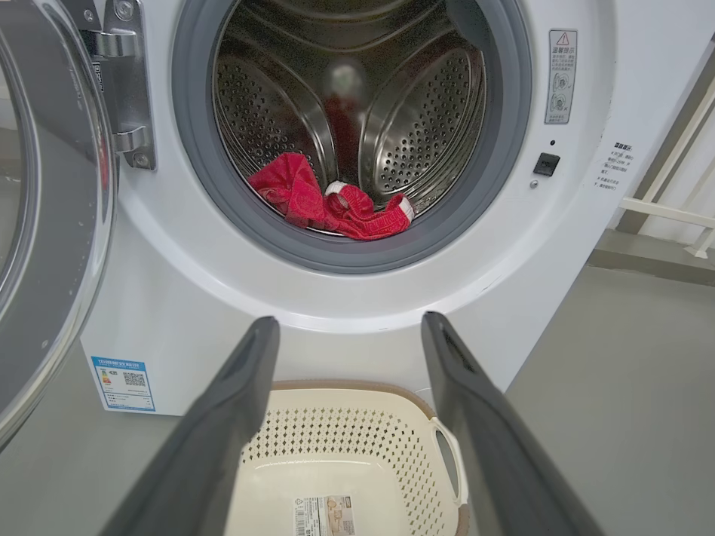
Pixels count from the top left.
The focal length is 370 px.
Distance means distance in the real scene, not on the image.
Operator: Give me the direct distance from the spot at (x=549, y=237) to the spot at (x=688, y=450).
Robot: ~61.6 centimetres
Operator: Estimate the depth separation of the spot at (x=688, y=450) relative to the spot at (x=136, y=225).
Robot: ~30.7 centimetres
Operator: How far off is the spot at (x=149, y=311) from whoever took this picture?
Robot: ~41.5 centimetres
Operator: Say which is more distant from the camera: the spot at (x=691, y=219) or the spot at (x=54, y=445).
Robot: the spot at (x=691, y=219)
